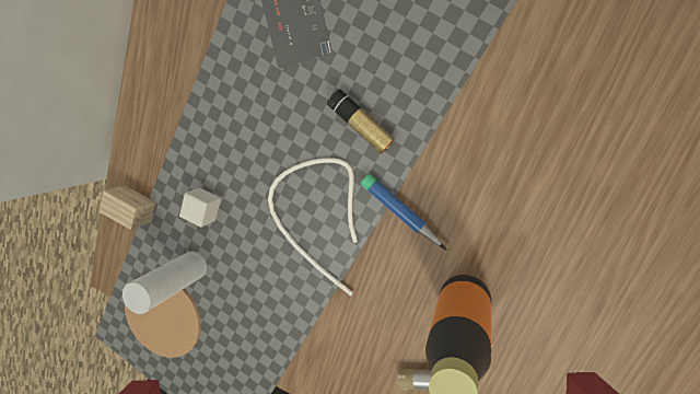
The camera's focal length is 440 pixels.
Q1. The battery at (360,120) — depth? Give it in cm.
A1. 37.6 centimeters.

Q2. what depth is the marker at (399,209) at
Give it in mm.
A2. 388 millimeters.

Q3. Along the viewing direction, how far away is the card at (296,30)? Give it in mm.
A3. 393 millimeters.

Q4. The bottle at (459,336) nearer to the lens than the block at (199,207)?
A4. Yep.

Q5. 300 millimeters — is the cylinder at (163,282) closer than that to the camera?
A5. Nope.

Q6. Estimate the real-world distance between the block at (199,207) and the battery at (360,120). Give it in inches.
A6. 7.2 inches.

